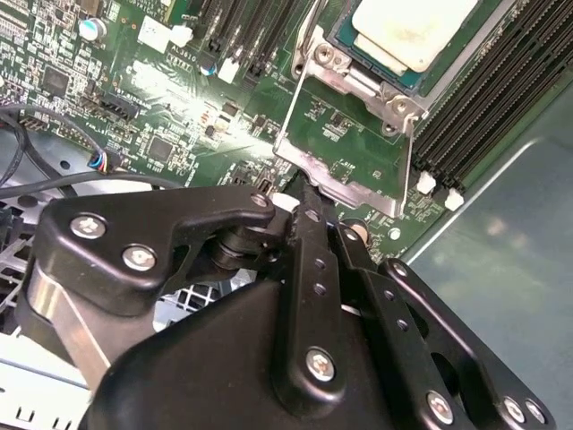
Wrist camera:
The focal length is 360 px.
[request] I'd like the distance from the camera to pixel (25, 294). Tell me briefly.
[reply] Roughly 7.4 centimetres.
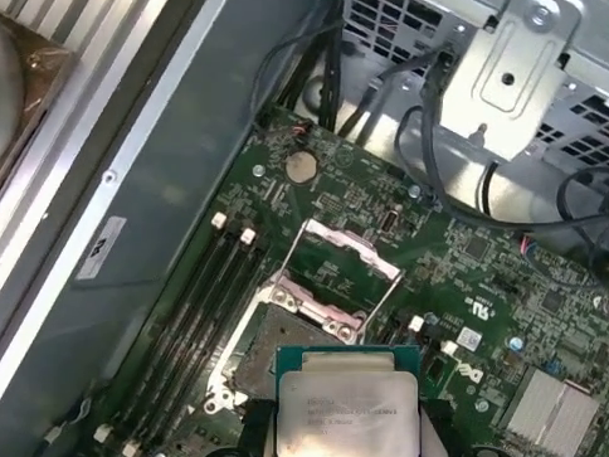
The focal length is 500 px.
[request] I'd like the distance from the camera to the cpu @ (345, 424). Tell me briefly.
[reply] Roughly 15.1 centimetres.
